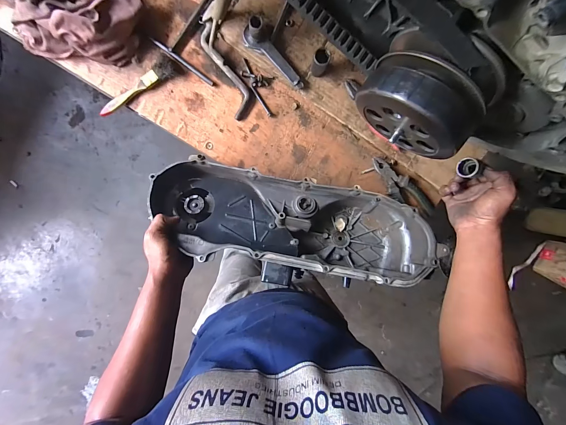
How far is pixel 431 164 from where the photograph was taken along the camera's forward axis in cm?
54.7

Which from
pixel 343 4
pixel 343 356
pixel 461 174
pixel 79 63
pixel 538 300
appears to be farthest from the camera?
pixel 538 300

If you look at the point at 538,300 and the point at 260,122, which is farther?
the point at 538,300

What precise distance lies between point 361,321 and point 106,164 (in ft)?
4.674

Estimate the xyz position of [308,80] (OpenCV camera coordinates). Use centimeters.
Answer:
(4.9, -25.5, 51.8)

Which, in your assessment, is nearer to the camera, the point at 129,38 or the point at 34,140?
the point at 129,38

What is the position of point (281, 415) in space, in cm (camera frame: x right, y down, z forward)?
(-0.1, 16.5, 21.8)

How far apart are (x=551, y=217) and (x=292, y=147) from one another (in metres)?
1.360

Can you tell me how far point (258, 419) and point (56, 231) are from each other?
4.579ft

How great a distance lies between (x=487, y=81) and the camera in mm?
235

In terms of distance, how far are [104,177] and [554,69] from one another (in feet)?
4.569

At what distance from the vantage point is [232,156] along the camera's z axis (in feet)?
1.729

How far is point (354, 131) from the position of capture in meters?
0.534

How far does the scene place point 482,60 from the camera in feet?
0.732

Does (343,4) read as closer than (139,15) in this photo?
Yes

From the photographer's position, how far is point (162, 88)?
502 mm

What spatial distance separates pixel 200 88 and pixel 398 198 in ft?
1.447

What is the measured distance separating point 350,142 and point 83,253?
1.288 metres

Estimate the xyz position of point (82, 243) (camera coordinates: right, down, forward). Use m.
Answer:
(-0.902, 0.139, 1.204)

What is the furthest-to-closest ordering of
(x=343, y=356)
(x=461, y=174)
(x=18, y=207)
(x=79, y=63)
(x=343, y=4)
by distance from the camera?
(x=18, y=207) > (x=79, y=63) > (x=461, y=174) > (x=343, y=4) > (x=343, y=356)

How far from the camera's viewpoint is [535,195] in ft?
4.209

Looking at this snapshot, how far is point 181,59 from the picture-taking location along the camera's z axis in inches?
19.58

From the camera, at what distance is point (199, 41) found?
0.499 m
